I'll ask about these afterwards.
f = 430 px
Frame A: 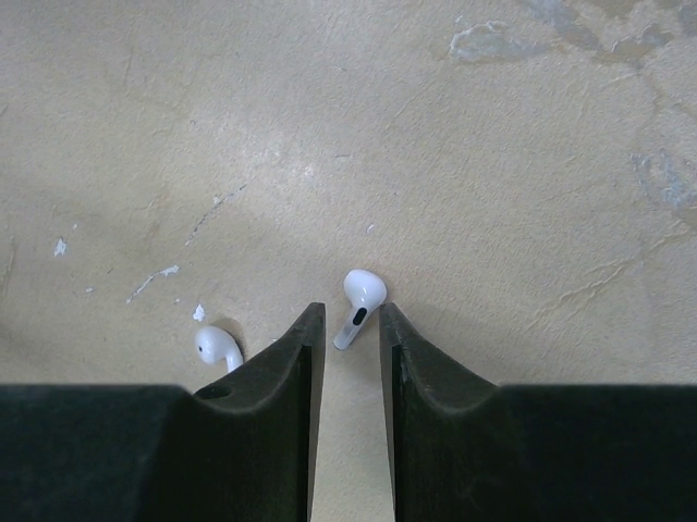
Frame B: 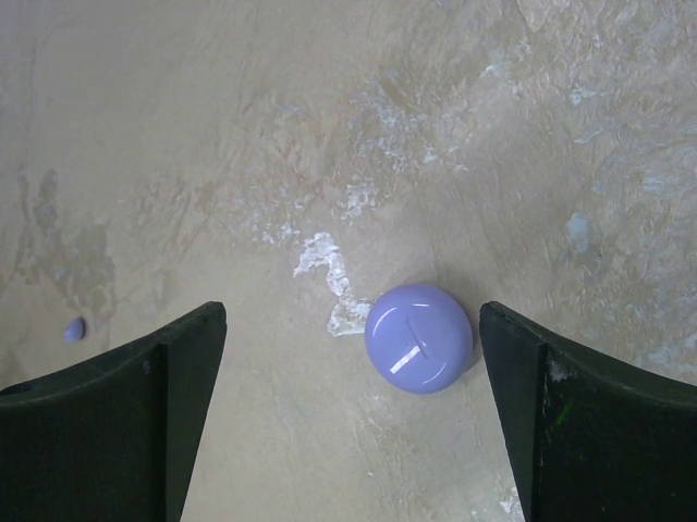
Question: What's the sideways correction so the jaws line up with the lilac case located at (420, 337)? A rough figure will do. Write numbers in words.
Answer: right: three centimetres

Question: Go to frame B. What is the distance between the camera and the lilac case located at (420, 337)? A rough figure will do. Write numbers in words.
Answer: eighteen centimetres

